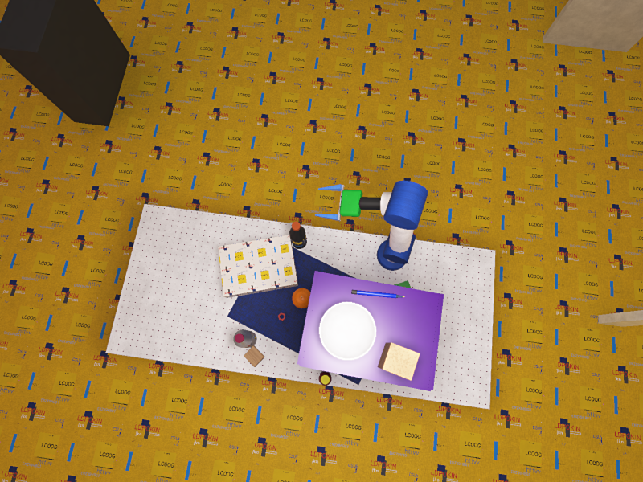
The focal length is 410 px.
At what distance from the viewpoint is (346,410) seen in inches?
83.04

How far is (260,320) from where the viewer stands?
5.197 feet

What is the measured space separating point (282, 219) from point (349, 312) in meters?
1.402

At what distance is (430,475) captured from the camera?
80.05 inches

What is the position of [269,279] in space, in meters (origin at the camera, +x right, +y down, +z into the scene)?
(-0.197, 0.145, 1.570)

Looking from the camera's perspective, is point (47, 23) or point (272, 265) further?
point (47, 23)

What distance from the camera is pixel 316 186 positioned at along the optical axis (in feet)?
7.920

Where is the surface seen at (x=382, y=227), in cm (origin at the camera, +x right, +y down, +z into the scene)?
(35.1, -7.6, 235.0)

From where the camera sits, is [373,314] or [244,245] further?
[244,245]

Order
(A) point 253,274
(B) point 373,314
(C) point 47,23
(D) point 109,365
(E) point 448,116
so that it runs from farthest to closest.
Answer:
(E) point 448,116
(D) point 109,365
(C) point 47,23
(A) point 253,274
(B) point 373,314

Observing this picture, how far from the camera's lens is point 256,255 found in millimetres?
1593

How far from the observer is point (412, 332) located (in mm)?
1026

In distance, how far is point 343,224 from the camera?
92.76 inches

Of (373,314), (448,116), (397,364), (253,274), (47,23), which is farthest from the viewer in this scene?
(448,116)

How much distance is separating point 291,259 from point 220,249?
278mm

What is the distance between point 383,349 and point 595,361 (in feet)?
5.808

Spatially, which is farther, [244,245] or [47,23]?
[47,23]

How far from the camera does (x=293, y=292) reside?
1.566 meters

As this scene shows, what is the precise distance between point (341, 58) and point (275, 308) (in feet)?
5.883

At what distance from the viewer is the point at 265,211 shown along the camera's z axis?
237.7 cm

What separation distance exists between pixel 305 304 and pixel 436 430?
1.110m

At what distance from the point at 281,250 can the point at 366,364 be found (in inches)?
27.51

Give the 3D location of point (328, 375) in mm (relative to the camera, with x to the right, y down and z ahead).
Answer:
(24, 468, 1433)
